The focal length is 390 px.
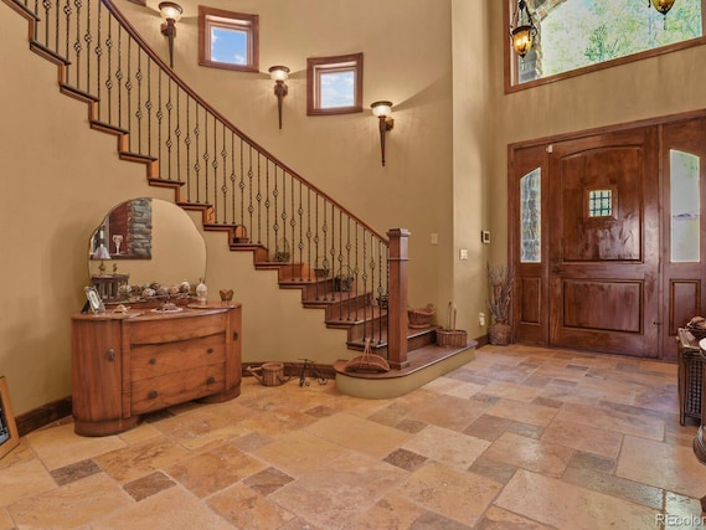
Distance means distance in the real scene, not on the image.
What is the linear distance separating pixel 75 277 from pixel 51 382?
2.59 feet

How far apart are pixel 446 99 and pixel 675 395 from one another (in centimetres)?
372

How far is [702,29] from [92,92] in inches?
256

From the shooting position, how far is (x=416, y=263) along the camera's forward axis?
496 cm

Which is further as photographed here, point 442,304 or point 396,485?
point 442,304

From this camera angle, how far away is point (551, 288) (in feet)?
17.0

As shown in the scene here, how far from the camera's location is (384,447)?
246cm

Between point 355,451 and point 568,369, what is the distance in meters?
2.95

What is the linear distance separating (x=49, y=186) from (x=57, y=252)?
0.48m

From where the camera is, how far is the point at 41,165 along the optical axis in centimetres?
270

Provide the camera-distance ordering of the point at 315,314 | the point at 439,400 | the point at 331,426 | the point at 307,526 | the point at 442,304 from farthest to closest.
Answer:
the point at 442,304 → the point at 315,314 → the point at 439,400 → the point at 331,426 → the point at 307,526

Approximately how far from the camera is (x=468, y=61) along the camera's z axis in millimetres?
5016

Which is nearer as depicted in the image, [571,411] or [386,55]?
[571,411]

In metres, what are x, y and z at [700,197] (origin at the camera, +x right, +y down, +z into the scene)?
(3.69, -0.71, 4.31)

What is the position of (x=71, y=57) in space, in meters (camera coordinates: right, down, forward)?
(-2.84, -2.08, 3.83)

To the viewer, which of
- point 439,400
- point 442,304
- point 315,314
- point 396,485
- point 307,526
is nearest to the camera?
point 307,526

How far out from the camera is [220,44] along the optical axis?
5.09 metres

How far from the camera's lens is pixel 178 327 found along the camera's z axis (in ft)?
9.37

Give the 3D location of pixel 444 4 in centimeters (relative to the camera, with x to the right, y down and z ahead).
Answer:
(109, -311, 472)

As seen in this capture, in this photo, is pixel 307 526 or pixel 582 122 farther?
pixel 582 122

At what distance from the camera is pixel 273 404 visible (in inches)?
125

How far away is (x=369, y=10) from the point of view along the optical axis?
5085 mm

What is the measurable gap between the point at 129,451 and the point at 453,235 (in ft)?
12.4
